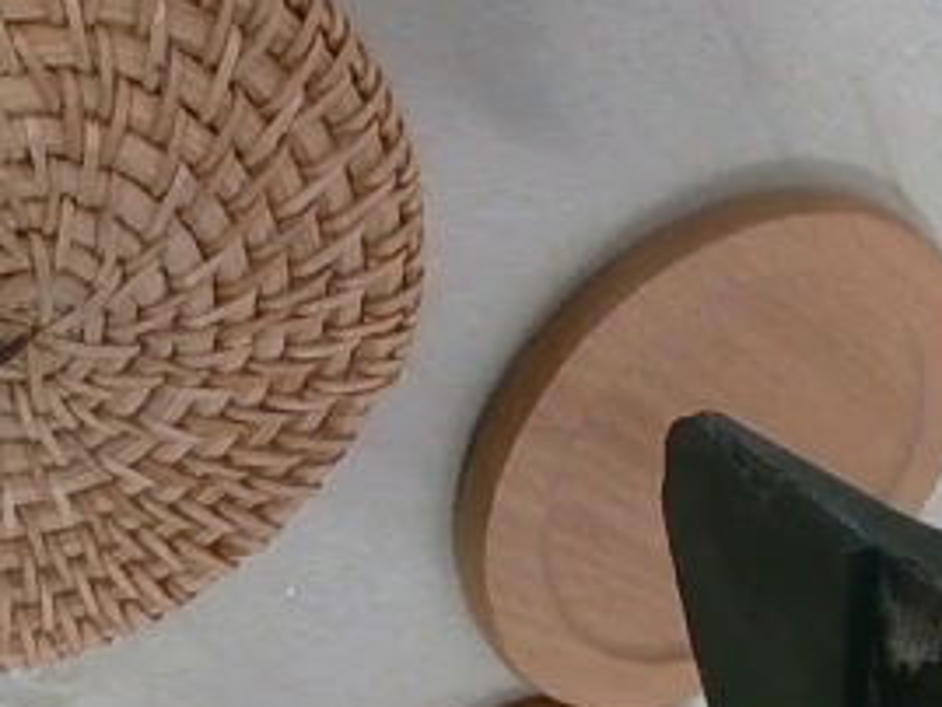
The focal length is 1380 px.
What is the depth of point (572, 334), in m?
0.187
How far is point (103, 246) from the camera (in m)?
0.151
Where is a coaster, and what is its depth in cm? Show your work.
Position in the image: (793, 313)
Edges: (480, 618), (934, 249)
Apparent span = √((934 - 480)² + (618 - 249)²) = 585 px
True span ≈ 8.7 cm
Distance = focal length · true span / apparent span = 1380 · 8.7 / 585 = 20.5 cm
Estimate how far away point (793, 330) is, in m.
0.200
